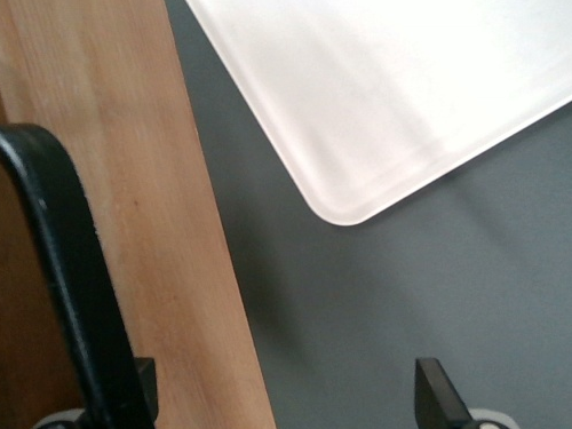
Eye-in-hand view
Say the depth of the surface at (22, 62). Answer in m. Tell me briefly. Close to 0.150m.
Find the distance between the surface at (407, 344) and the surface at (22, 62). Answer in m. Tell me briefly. Close to 0.323m.
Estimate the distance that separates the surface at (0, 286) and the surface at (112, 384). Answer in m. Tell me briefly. 0.050m or so.
